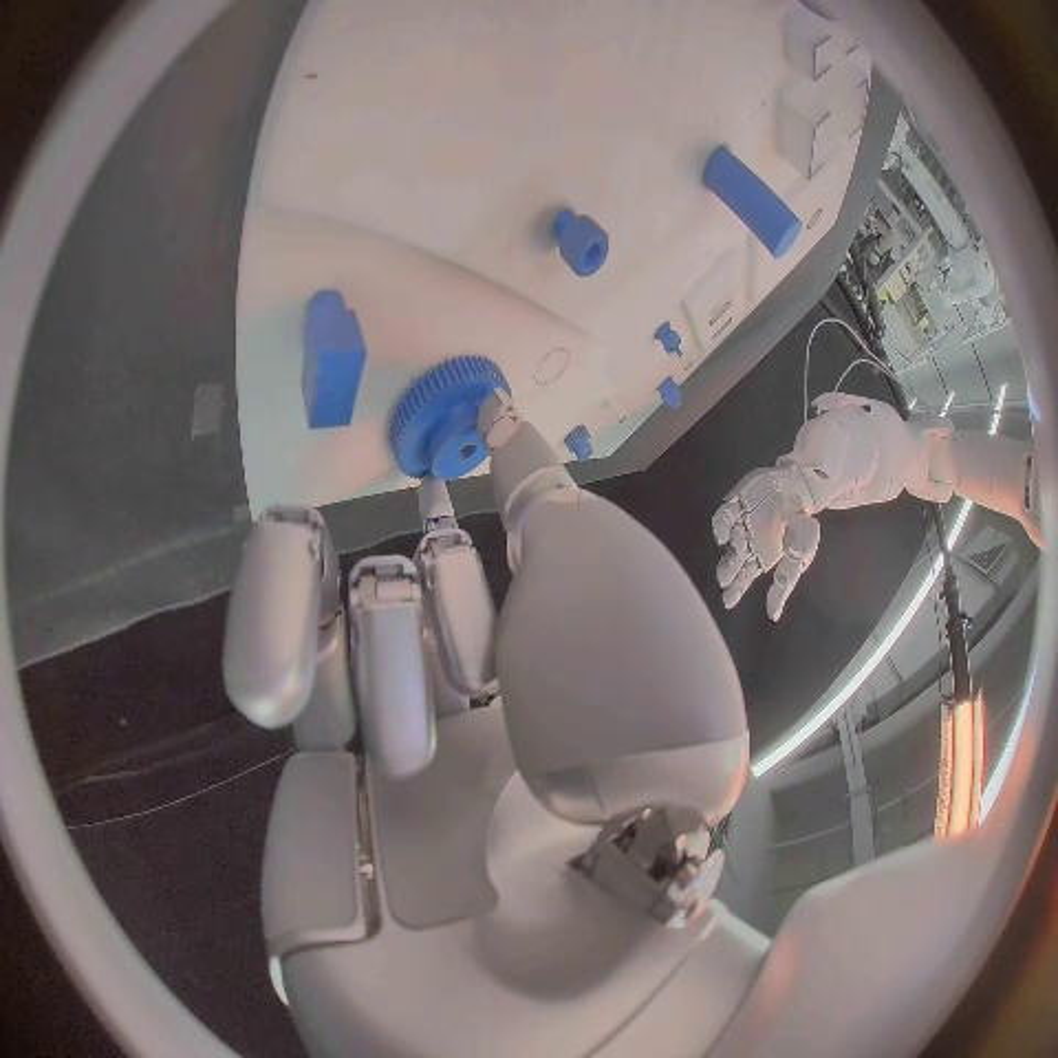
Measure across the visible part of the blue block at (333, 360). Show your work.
Actual size ~ 3.1 cm
Opposite edges: (333, 292), (333, 426)
Size in pixels = 426 - 292 = 134 px
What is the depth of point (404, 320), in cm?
8.9
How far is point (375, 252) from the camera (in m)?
0.064
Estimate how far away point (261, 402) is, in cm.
7.3
